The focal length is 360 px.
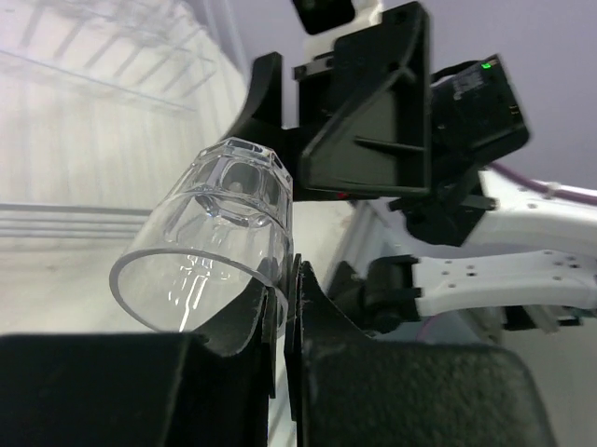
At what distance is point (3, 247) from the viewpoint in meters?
0.31

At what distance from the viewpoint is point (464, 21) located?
1.727 ft

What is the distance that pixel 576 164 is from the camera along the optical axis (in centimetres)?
57.0

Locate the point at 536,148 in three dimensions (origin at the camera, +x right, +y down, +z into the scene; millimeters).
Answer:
(374, -125, 579)

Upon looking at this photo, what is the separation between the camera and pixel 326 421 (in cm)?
3.3

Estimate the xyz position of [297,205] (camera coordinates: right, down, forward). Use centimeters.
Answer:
(-1.3, -3.6, 62.2)

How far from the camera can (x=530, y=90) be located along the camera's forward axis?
1.776 ft

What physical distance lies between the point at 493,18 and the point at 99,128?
54.6cm

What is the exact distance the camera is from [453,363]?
0.04 metres

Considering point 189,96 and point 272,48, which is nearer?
point 189,96

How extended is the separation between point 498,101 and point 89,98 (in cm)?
42.4

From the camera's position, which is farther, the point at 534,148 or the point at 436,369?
the point at 534,148

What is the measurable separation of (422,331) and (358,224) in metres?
0.24

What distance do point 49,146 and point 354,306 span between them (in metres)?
0.41

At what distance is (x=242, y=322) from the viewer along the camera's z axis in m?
0.09

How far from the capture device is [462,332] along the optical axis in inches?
33.06

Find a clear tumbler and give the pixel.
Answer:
(219, 246)

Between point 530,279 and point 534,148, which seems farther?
point 534,148
